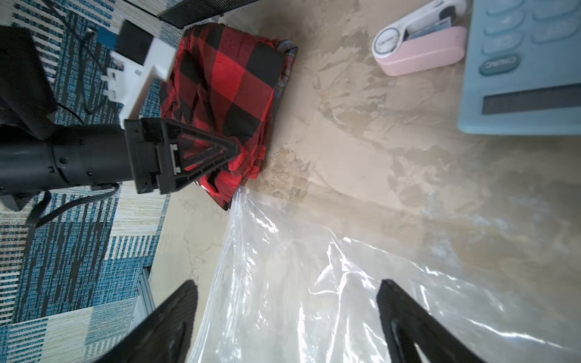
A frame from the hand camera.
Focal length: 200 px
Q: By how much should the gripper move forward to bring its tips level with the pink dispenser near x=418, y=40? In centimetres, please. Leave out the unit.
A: 13.3
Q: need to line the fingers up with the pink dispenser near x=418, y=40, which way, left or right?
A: right
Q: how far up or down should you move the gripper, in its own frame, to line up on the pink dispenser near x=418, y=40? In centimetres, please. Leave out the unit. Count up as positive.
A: 10.9
